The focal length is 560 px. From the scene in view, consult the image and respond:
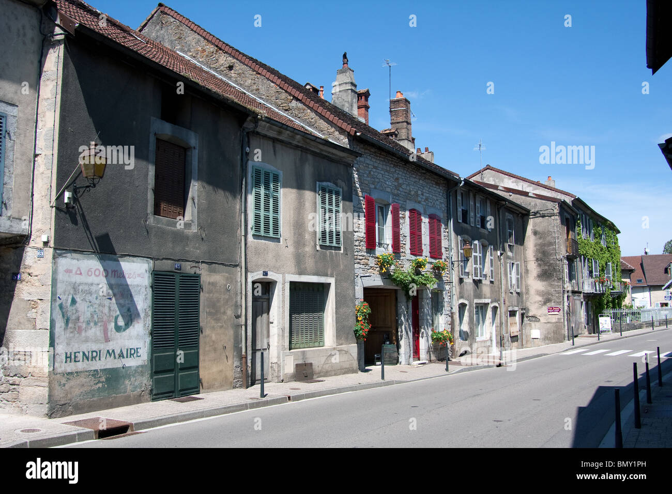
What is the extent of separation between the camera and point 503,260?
27.5 metres

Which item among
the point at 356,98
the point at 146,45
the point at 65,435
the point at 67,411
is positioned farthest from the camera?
the point at 356,98

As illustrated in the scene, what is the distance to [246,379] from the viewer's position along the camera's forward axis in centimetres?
1233

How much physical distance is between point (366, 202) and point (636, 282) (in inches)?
2559

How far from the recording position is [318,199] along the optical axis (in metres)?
14.9

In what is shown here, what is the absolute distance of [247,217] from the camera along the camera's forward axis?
12852 mm

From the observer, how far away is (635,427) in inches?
322

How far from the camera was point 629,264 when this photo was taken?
73.2 m

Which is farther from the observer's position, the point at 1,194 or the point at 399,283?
the point at 399,283

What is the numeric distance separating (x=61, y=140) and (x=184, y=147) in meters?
2.92

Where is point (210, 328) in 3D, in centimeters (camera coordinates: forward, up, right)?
(1163, -171, -262)

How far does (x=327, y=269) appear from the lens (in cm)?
1508

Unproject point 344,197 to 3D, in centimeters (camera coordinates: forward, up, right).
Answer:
(1594, 143, 24)

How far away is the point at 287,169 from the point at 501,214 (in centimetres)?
1687

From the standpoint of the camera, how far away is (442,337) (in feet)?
65.2

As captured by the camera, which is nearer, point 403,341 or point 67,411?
point 67,411

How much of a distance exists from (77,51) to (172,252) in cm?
391

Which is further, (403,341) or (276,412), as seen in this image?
(403,341)

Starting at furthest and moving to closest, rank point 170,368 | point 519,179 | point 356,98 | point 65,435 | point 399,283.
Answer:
point 519,179
point 356,98
point 399,283
point 170,368
point 65,435

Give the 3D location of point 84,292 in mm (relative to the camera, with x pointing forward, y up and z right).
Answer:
(9211, -755, -4161)

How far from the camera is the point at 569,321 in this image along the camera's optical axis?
1299 inches

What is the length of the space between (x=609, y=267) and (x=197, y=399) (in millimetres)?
41406
